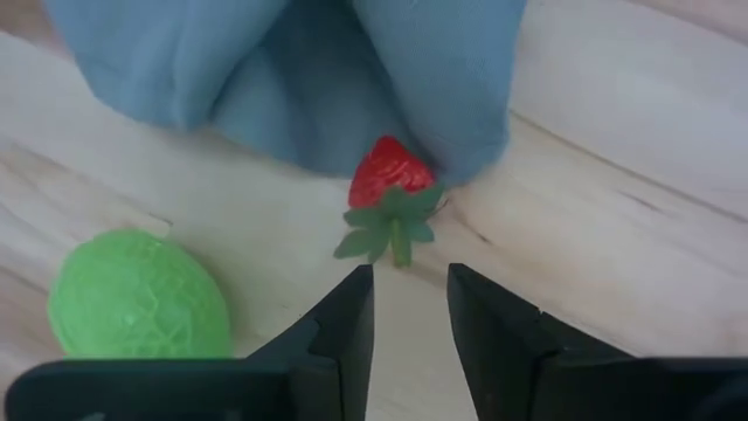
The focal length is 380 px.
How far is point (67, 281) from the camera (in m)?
0.125
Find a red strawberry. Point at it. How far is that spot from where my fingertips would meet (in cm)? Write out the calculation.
Where the fingertips would meet: at (412, 278), depth ≈ 10.9 cm
Red strawberry: at (395, 192), depth ≈ 12.6 cm
Forward = object depth − fingertip depth = 12.6 − 10.9 = 1.7 cm
Right of the fingertips ≈ -0.4 cm
Down from the fingertips ≈ -2.5 cm
Distance = √(forward² + right² + down²) = √(1.7² + (-0.4)² + (-2.5)²) = 3.0 cm
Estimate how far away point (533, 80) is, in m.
0.150
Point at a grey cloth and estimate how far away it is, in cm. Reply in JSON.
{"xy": [312, 75], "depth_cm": 15.2}
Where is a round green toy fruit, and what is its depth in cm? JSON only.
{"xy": [136, 299], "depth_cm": 11.9}
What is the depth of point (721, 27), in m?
0.143
